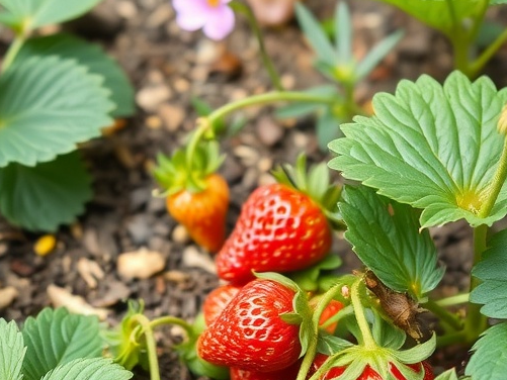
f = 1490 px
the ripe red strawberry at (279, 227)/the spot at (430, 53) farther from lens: spot at (430, 53)
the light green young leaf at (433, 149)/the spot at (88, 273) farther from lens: spot at (88, 273)
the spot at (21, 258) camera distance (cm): 44.7
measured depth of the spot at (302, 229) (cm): 38.9
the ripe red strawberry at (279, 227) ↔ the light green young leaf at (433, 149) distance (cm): 4.5
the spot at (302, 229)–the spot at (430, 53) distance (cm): 12.4
